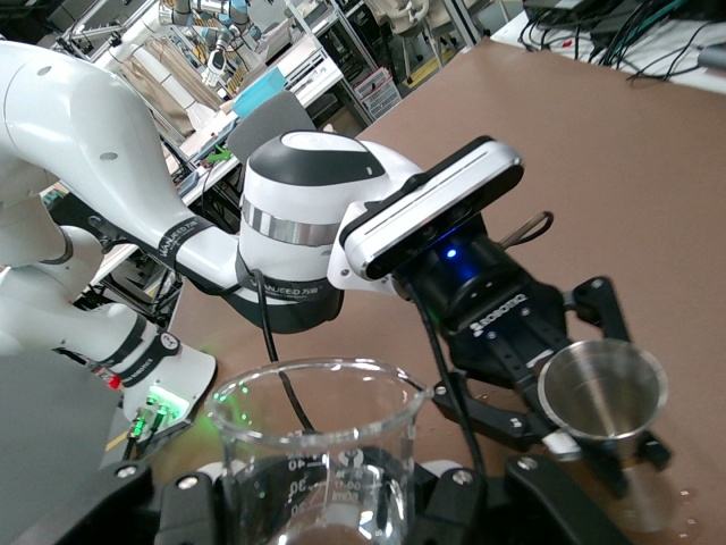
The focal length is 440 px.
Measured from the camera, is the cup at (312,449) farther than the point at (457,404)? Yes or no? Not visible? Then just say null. no
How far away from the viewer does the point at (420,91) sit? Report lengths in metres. 1.273 m from the camera.
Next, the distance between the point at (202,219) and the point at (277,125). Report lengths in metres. 1.894 m or so.
